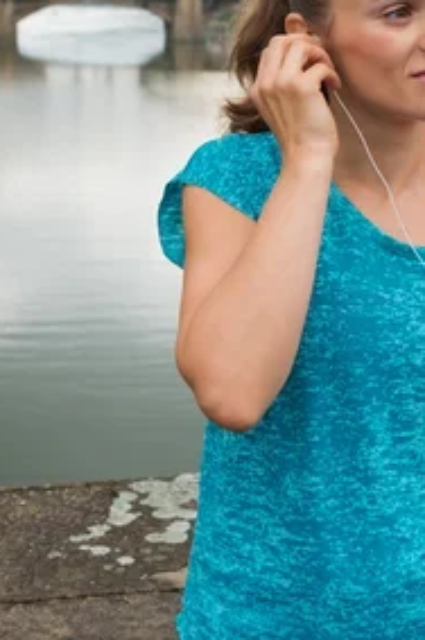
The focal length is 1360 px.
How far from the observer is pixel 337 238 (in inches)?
42.5

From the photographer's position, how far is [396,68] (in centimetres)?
109

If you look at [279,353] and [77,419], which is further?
[77,419]

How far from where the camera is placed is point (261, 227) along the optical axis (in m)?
1.01

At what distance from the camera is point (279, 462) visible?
1.07 meters

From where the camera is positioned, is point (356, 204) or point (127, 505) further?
point (127, 505)

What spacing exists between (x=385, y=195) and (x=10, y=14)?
192 ft

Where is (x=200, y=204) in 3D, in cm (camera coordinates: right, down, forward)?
(-1, -9, 108)

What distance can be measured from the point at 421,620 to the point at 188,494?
752 millimetres

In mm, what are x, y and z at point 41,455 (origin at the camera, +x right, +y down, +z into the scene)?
(-1021, 809, 8215)

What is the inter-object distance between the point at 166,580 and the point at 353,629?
0.51 meters

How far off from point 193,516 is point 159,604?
232 mm

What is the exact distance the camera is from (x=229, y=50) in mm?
1259

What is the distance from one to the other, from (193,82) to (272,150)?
35988 millimetres

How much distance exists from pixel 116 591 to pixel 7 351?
8955mm

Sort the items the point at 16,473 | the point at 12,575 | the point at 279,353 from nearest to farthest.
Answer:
the point at 279,353, the point at 12,575, the point at 16,473

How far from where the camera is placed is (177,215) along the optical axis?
115 centimetres

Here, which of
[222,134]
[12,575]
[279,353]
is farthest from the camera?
[12,575]

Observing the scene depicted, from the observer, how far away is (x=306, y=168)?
1029mm

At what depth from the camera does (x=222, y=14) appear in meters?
56.4

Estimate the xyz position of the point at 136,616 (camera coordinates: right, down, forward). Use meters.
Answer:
(-0.08, 0.32, 1.48)

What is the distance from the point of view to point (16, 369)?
9876 millimetres

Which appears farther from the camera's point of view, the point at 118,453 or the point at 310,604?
the point at 118,453
